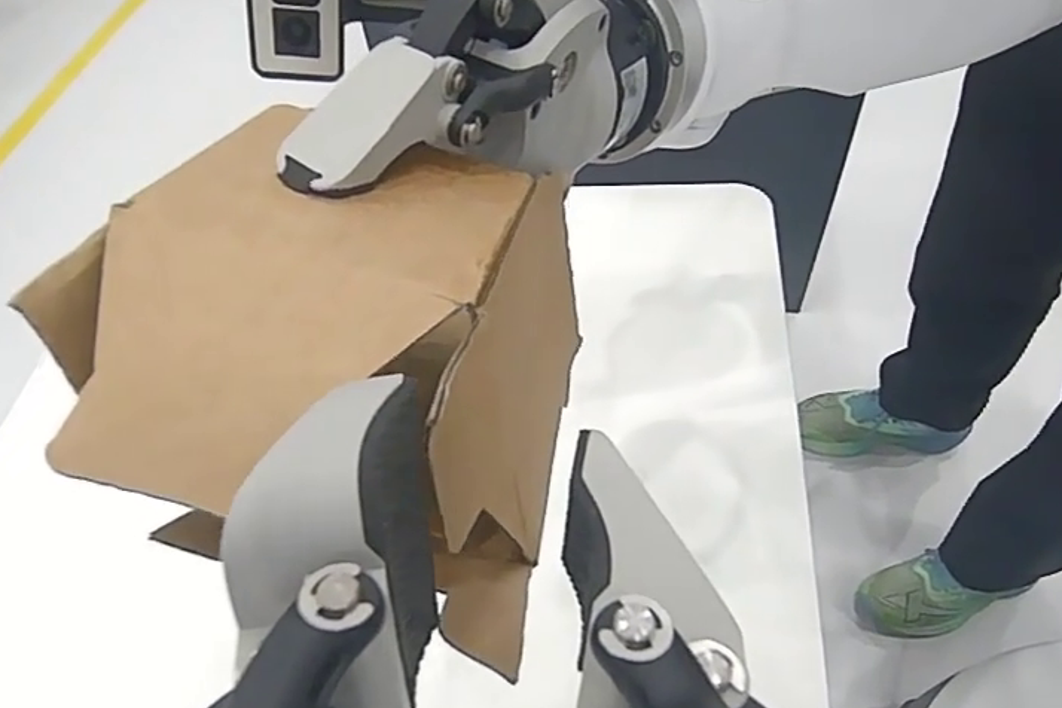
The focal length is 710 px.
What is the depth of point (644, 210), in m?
0.579
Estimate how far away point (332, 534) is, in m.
0.099
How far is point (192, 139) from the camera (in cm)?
200.4
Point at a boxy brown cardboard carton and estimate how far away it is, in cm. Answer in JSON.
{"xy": [226, 298], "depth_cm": 14.3}
